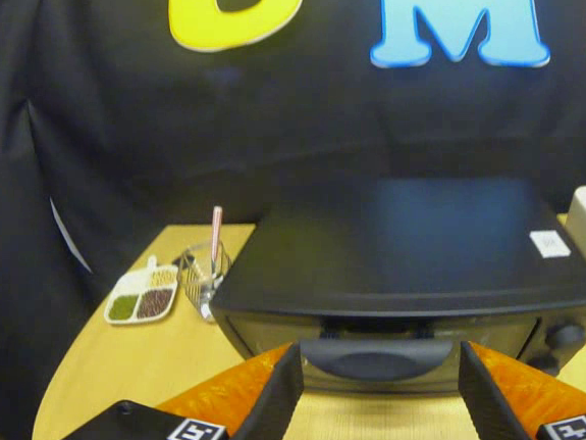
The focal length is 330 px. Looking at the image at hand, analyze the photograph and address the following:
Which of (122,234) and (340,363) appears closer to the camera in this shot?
(340,363)

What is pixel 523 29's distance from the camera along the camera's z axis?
1.340 ft

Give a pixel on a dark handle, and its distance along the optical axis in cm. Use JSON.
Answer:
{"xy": [377, 358], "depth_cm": 17.8}

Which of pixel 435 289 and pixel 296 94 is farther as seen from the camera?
pixel 296 94

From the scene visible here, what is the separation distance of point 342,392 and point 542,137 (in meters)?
0.658

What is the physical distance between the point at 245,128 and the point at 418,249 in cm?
48.3

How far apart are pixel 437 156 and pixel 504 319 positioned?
49.2 centimetres

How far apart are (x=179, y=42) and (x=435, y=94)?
529 mm

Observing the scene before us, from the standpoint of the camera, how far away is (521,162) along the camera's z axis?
55.5 centimetres

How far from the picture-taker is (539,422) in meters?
0.057

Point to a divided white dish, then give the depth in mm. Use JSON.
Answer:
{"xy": [140, 298], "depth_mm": 539}

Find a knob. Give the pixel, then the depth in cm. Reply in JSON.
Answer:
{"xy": [565, 335], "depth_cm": 16.6}

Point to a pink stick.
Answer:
(216, 230)

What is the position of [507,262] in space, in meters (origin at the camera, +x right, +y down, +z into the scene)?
(0.166, 0.041, 0.218)

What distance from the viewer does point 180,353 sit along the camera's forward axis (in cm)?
41.9

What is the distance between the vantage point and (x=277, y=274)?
0.886 ft

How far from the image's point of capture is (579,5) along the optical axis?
32.4 centimetres

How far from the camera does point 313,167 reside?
0.651 meters

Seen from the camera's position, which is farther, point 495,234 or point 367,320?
point 495,234

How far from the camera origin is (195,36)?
534mm

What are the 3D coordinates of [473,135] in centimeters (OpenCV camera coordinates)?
(34.5, -19.5, 55.4)

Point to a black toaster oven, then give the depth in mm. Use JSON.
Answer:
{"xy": [402, 262], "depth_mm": 250}
